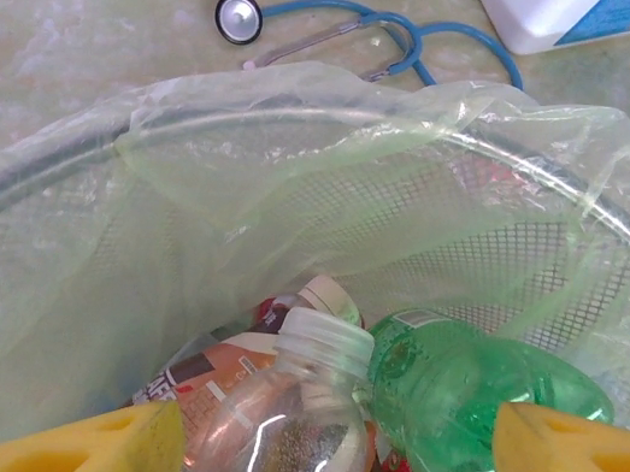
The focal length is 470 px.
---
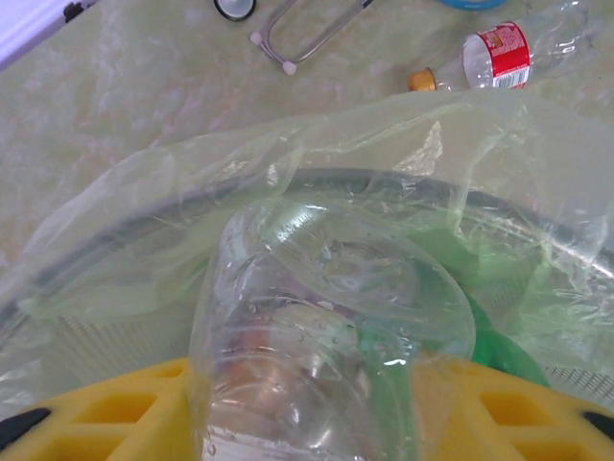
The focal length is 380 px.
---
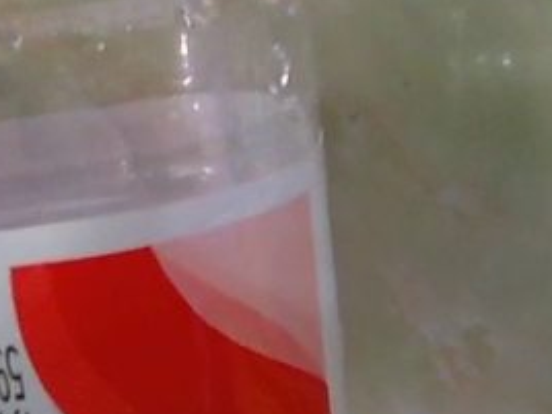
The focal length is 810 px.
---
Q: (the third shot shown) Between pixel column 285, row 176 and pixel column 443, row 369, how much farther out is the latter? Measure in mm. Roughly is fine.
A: Around 66 millimetres
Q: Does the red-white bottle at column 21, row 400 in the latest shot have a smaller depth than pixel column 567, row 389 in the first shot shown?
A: Yes
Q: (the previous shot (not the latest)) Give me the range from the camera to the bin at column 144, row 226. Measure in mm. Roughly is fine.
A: Around 108 millimetres
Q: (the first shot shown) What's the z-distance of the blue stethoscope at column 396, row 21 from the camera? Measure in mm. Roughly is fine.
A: Around 492 millimetres
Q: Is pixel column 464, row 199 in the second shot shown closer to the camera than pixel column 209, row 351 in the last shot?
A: No
